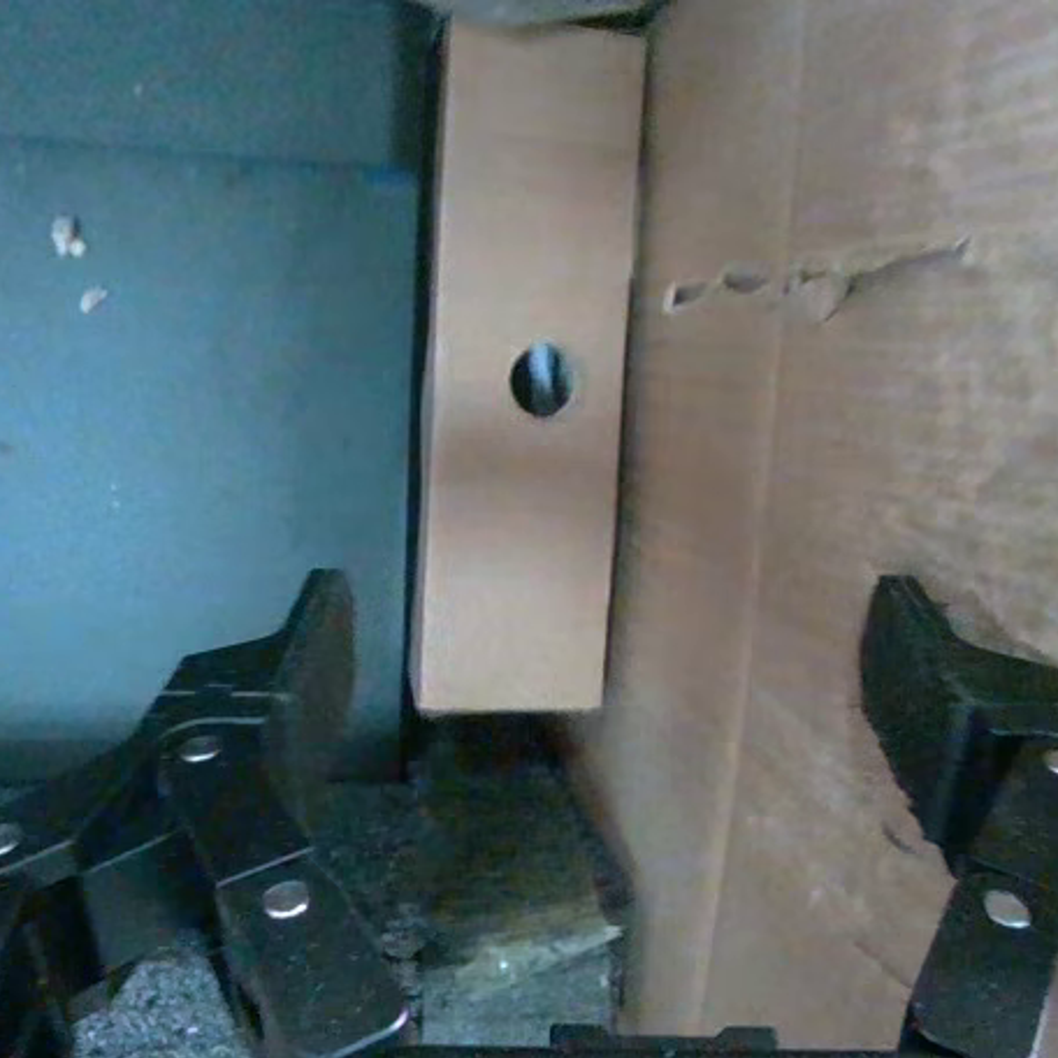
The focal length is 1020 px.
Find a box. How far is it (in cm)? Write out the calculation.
Location: (527, 395)
Edges: (428, 367), (620, 378)
Apparent span = sqrt((620 - 428)**2 + (378 - 367)**2) = 192 px
Physical span ~ 4.7 cm
Depth = focal length * physical span / apparent span = 1020 * 4.7 / 192 = 25.0 cm
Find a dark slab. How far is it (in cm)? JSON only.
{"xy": [75, 444], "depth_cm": 26.8}
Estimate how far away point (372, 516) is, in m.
0.288
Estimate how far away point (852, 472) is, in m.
0.169
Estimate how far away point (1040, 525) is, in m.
0.131
